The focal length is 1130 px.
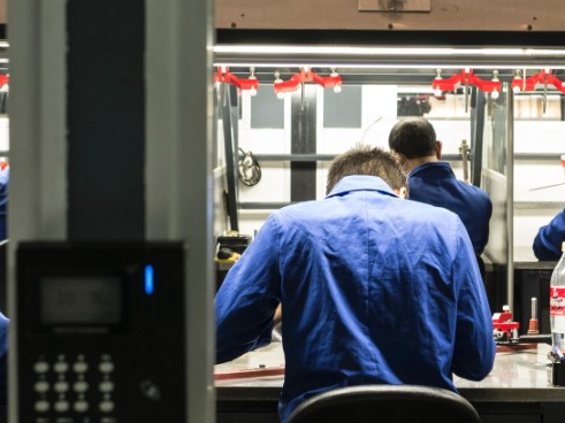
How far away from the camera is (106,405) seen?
1092 mm

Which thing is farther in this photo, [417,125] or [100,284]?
[417,125]

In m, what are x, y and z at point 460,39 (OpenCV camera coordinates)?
(0.44, -0.43, 2.79)

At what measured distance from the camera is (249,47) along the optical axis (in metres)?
2.97

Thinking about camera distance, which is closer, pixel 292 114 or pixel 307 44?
pixel 307 44

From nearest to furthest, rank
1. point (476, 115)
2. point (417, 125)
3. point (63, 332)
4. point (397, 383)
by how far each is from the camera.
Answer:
point (63, 332), point (397, 383), point (417, 125), point (476, 115)

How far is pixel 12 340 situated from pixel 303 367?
4.67 ft

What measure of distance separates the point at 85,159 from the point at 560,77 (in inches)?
135

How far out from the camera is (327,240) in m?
2.46

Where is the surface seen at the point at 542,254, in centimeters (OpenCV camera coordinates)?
(112, 19, 482)

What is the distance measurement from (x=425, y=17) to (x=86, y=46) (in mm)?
1753

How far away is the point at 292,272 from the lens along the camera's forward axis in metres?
2.48

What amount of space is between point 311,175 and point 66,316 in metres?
4.71

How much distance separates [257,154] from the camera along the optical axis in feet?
18.8

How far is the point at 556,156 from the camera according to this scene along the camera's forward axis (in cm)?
592

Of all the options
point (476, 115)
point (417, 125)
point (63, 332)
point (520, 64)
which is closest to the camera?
point (63, 332)

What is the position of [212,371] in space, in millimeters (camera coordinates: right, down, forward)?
(-71, 164, 1170)

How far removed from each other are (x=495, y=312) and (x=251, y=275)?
2603 millimetres

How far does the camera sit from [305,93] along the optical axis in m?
5.76

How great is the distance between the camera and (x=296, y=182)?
5.77 m

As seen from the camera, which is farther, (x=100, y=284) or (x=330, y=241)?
(x=330, y=241)

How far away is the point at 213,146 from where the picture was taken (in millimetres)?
1174

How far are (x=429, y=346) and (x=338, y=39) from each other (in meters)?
0.82
